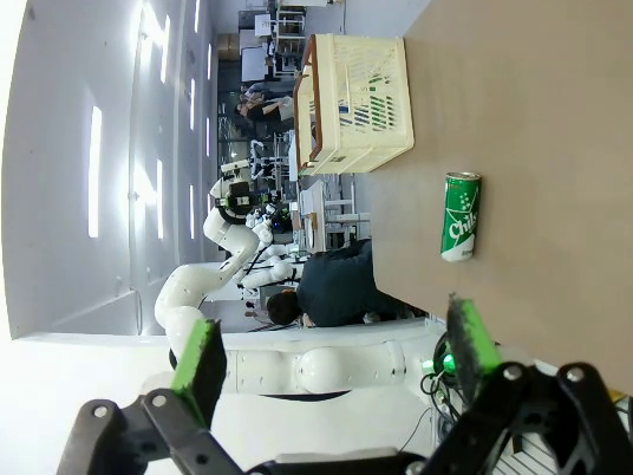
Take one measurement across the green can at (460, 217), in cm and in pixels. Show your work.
Actual size: about 4.9 cm
Endpoints: (444, 216), (476, 218)
Size in pixels = sqrt((476 - 444)^2 + (218 - 216)^2) = 32 px
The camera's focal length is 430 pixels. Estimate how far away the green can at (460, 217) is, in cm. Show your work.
Depth = focal length * actual size / size in pixels = 430 * 4.9 / 32 = 65.8 cm
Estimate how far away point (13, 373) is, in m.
1.596
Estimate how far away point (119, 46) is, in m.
3.308
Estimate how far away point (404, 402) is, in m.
1.592
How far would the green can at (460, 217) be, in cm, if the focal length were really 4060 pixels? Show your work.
Depth = focal length * actual size / size in pixels = 4060 * 4.9 / 32 = 621.7 cm
